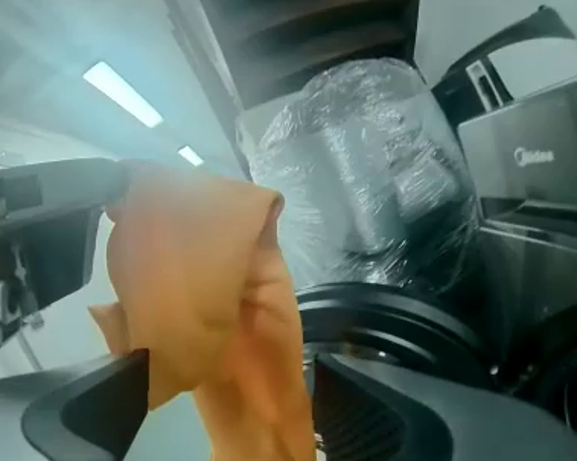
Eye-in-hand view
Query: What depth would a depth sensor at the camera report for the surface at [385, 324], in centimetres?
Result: Around 28.7 cm
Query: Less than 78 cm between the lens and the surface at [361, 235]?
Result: Yes
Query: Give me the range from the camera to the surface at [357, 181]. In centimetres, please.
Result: Around 51.4 cm
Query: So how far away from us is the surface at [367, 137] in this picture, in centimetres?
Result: Around 48.9 cm
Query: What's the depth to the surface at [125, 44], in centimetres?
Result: Around 115.1 cm
